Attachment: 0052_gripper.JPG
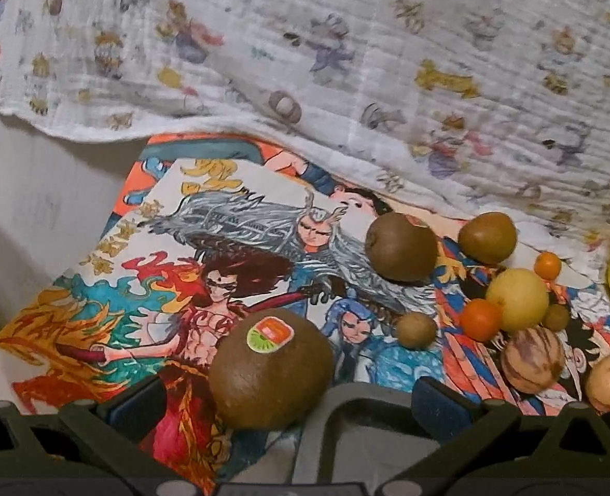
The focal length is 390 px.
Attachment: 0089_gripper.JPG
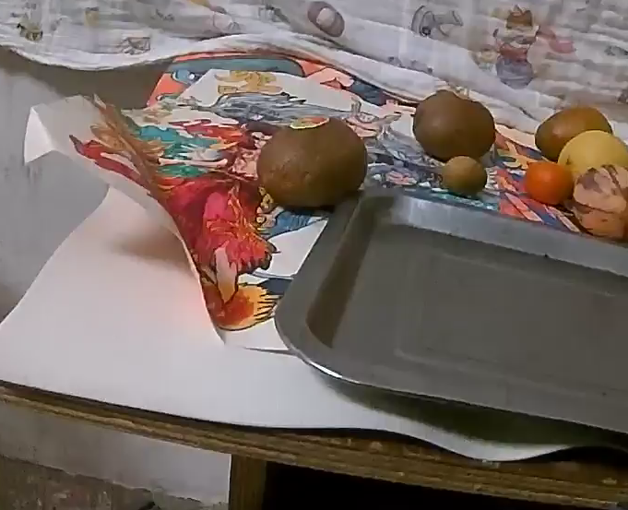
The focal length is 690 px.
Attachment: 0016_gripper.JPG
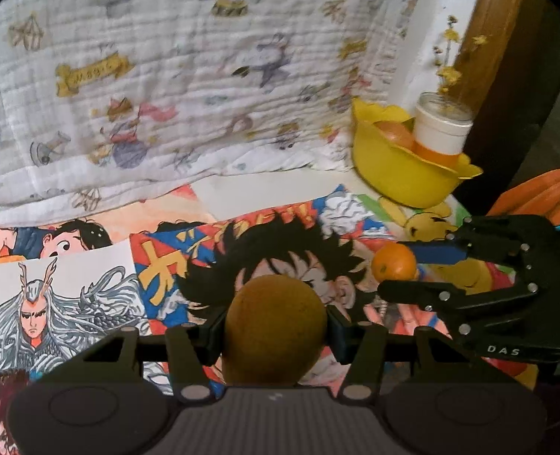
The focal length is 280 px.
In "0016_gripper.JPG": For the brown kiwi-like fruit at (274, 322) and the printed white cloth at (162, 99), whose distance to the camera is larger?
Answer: the printed white cloth
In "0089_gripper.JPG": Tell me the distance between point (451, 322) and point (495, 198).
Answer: 18.5 centimeters
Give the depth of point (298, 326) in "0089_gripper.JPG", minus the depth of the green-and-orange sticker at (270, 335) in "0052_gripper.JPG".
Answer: 6.5 centimeters
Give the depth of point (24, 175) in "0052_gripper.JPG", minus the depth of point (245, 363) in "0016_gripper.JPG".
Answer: 35.0 centimeters
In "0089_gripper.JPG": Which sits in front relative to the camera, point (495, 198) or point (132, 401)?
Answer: point (132, 401)
